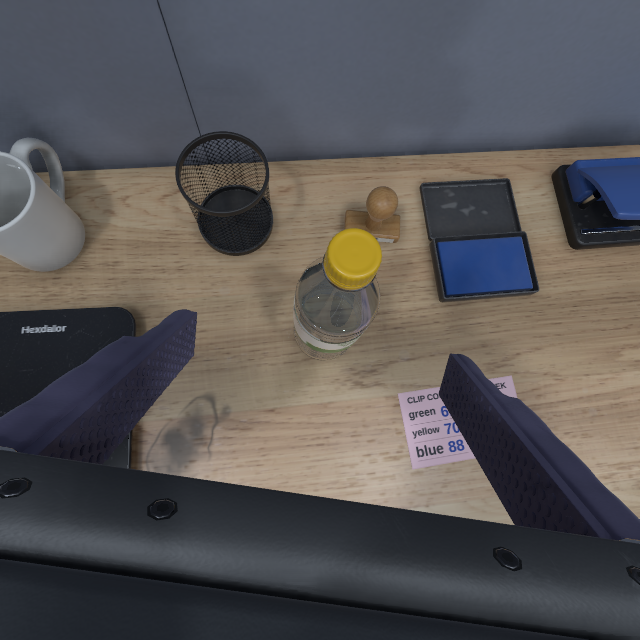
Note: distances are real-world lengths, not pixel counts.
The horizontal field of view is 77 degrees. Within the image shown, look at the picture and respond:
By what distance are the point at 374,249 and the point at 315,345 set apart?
5.37 inches

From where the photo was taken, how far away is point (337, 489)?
1.296 ft

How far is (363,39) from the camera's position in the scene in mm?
330

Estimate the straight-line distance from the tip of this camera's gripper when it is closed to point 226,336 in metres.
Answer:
0.23

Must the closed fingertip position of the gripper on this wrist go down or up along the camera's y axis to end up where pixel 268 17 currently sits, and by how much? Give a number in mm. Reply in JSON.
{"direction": "up", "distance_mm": 246}

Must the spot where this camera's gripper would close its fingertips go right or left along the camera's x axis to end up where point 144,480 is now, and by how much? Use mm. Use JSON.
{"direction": "left", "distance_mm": 32}

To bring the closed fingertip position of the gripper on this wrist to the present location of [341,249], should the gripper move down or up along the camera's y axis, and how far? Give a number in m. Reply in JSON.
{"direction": "up", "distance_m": 0.056}

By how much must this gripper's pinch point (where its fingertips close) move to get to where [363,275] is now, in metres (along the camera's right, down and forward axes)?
(0.023, -0.042, 0.010)

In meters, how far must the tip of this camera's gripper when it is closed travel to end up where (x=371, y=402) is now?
0.23

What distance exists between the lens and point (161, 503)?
0.07 m

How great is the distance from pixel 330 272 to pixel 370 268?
0.075ft

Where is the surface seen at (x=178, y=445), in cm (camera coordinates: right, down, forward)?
(-13.8, 12.2, 39.3)

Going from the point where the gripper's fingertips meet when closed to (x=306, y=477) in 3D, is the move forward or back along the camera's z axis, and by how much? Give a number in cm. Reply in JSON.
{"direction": "forward", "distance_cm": 18.8}

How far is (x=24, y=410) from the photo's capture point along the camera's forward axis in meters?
0.10

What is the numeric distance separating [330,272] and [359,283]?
0.057 feet

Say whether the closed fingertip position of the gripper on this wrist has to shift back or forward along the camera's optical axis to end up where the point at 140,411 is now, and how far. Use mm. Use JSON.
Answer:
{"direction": "back", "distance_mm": 61}

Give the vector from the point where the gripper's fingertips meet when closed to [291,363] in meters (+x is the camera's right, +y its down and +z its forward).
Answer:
(-0.030, 0.028, 0.212)

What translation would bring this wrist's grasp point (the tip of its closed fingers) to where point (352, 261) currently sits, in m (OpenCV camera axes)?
(0.017, -0.049, 0.011)

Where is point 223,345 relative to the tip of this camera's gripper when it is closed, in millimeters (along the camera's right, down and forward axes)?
(-101, 9, 212)

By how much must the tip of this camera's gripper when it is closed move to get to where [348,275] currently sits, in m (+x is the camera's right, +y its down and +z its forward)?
(0.015, -0.041, 0.009)
